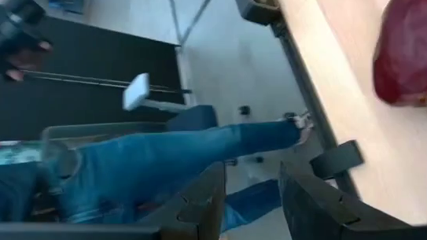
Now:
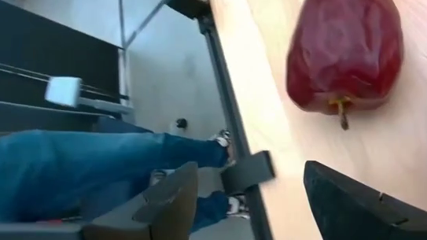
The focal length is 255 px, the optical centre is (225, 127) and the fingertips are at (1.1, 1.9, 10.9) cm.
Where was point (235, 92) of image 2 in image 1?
[317, 90]
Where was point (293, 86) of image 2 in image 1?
[381, 88]
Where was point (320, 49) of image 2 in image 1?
[408, 57]
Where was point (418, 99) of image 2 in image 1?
out of view
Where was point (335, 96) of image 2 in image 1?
[424, 94]
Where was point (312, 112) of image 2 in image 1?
[400, 106]
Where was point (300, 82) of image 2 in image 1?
[388, 85]
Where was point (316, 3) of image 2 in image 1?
[400, 13]
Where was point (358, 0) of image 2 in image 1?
out of view
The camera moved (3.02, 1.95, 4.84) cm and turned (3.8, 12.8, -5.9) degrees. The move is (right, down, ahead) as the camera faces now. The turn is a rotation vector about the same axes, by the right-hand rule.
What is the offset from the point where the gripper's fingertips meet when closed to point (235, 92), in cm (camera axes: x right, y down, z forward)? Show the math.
Match in image 1: (317, 90)
Lens distortion: small
Without the rotation = (317, 90) rotated by (-3.8, -12.8, 5.9) degrees = (258, 115)
Disparity in x = 258 − 235 = 23 px
Pixels from centre = 258 − 225 = 33 px
Depth = (focal length × move right − pixels from centre × move ahead) / disparity = (255 × 3.02 − 33 × 4.84) / 23 = (770.1 − 159.72) / 23 = 610.38 / 23 = 26.5 cm
Right of the camera = (x − centre x) × depth / focal length = (235 − 225) × 26.5 / 255 = 1.0 cm
Down from the camera = (y − centre y) × depth / focal length = (92 − 127) × 26.5 / 255 = -3.6 cm
From the fingertips = (right, down, depth) − fingertips = (1.0, -3.6, 26.5) − (1.1, 1.9, 10.9) = (-0.1, -5.5, 15.6) cm
Between the fingers? no
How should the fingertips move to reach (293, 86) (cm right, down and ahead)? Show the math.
Match in image 1: (381, 88)
Lens distortion: small
Without the rotation = (381, 88) rotated by (-3.8, -12.8, 5.9) degrees = (312, 120)
Disparity in y = 120 − 86 = 34 px
Pixels from centre = 120 − 127 = -7 px
Depth = (focal length × move down − pixels from centre × move ahead) / disparity = (255 × 1.95 − (-7) × 4.84) / 34 = (497.25 − (-33.88)) / 34 = 531.13 / 34 = 15.6 cm
Right of the camera = (x − centre x) × depth / focal length = (293 − 225) × 15.6 / 255 = 4.2 cm
Down from the camera = (y − centre y) × depth / focal length = (86 − 127) × 15.6 / 255 = -2.5 cm
From the fingertips = (right, down, depth) − fingertips = (4.2, -2.5, 15.6) − (1.1, 1.9, 10.9) = (3.1, -4.4, 4.7) cm
Between the fingers? no
